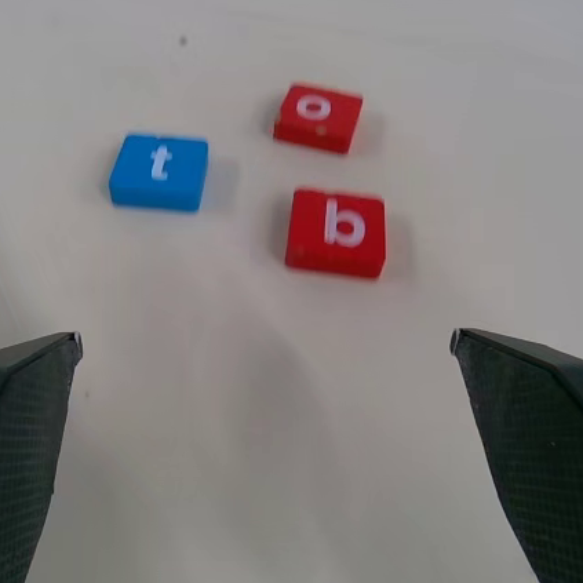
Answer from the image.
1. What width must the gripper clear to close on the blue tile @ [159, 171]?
33 millimeters.
